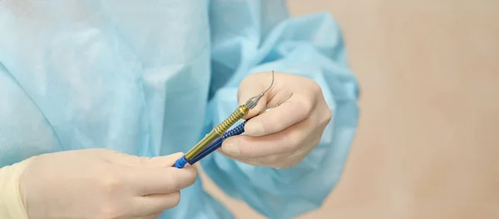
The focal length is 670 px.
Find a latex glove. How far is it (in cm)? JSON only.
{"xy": [279, 121], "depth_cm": 51.2}
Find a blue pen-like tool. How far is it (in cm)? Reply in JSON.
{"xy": [219, 141], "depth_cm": 48.6}
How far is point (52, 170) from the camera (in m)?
0.493
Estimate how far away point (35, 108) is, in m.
0.518
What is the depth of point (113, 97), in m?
0.549
